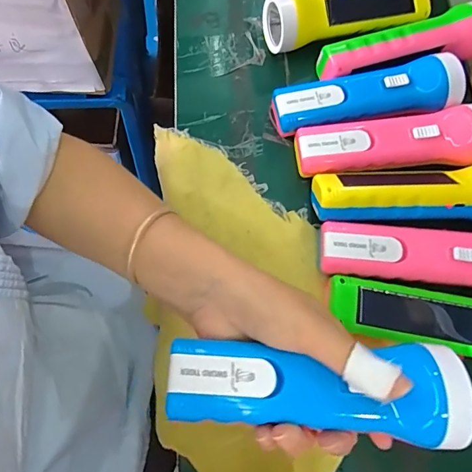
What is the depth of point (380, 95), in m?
0.362
